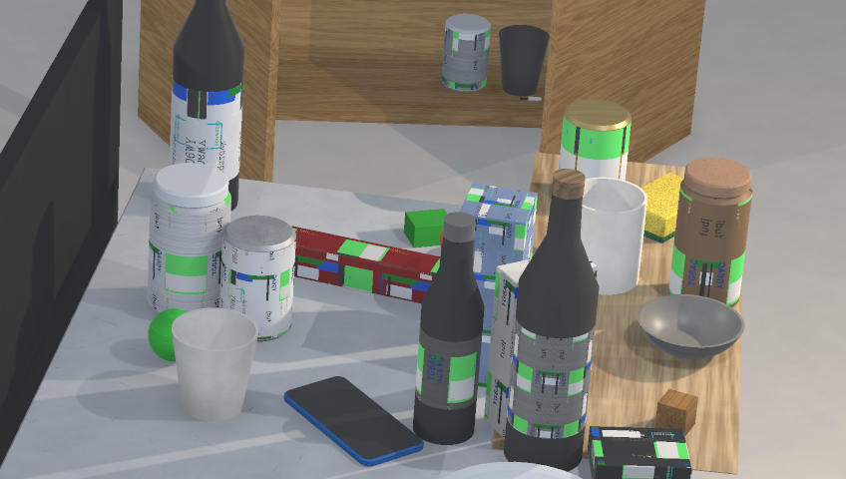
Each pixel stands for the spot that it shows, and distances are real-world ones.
Operator: Find the distance between pixel <409, 252> and pixel <597, 187>.
Robot: 0.22 m
Operator: What's the camera depth reading for the phone at <353, 421>?
Robot: 3.24 m
Operator: Quick one: depth of the bottle at <554, 339>?
Robot: 3.12 m
Operator: Quick one: depth of the block at <676, 411>?
Robot: 3.25 m
Operator: Depth to the bowl at <689, 325>, please.
Robot: 3.45 m
Operator: Determine whether pixel <261, 297> is positioned at a distance of less than 1.9 m from the camera. Return a boolean.
Robot: false
Operator: Give me the range from the camera to pixel <597, 187>.
Robot: 3.54 m
